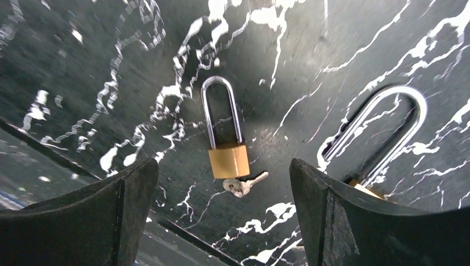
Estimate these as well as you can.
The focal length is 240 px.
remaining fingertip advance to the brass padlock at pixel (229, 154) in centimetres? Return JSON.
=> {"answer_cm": 2.5}
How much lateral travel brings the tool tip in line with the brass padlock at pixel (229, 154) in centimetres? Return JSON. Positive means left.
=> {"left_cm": -0.3}
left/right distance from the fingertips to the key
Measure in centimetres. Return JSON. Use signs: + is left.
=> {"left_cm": -1.1}
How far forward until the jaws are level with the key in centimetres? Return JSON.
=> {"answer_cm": 1.5}
